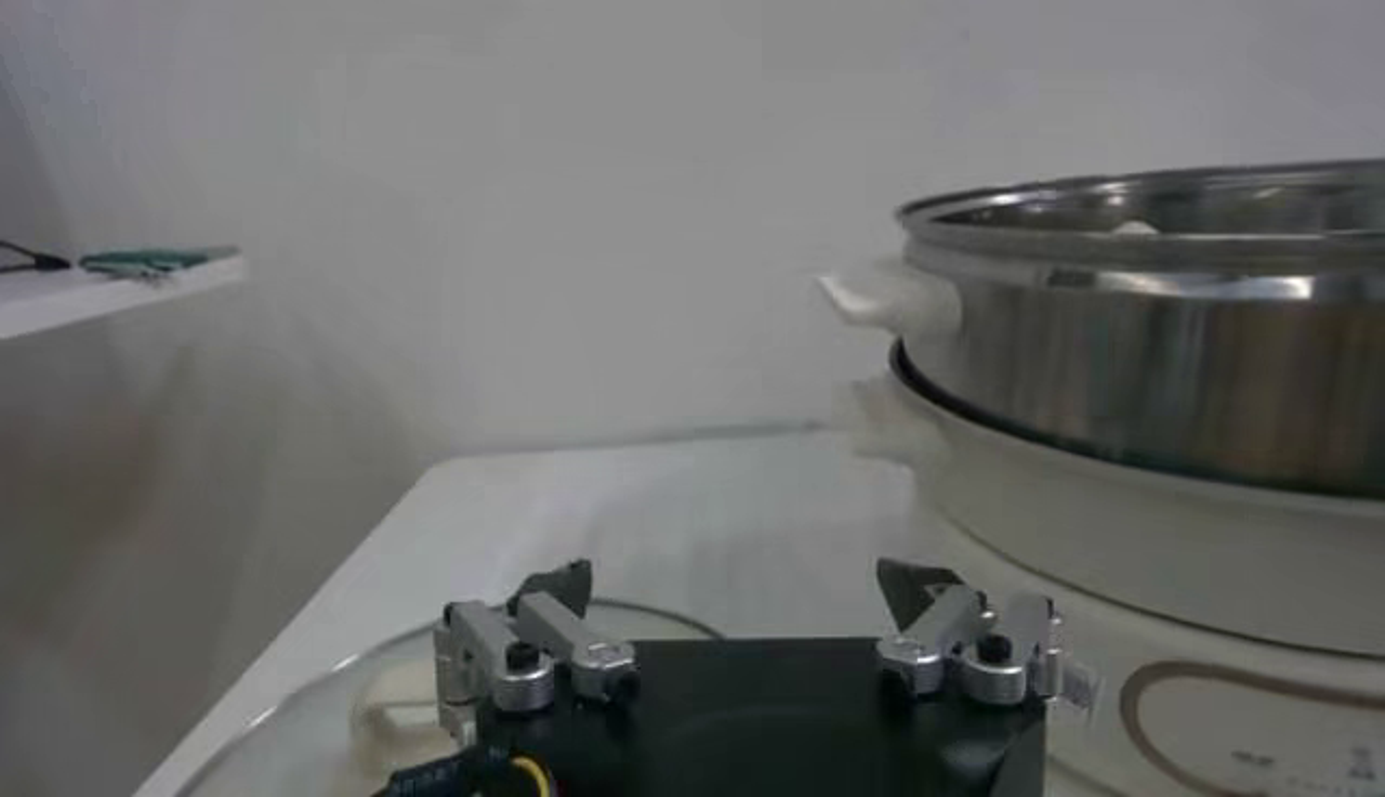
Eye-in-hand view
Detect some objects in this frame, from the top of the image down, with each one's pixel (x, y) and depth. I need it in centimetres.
- green object: [159, 263]; 45.5 cm
- stainless steel steamer pot: [1208, 323]; 20.4 cm
- white electric cooker: [1215, 626]; 23.1 cm

